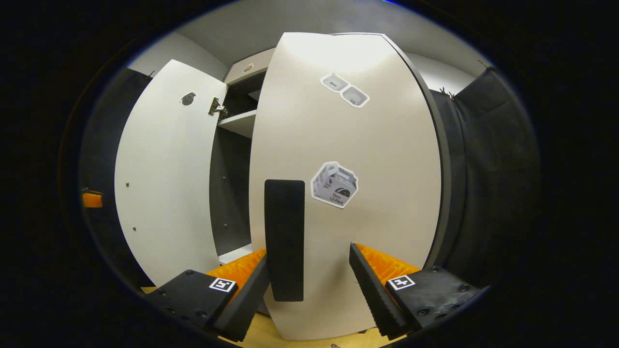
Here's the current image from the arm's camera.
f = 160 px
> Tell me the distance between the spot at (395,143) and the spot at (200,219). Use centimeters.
44.4 cm.
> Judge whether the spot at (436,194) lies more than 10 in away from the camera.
Nope.
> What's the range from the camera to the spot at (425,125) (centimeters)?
17.2 cm.
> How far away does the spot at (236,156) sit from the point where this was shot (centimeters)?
45.4 cm.
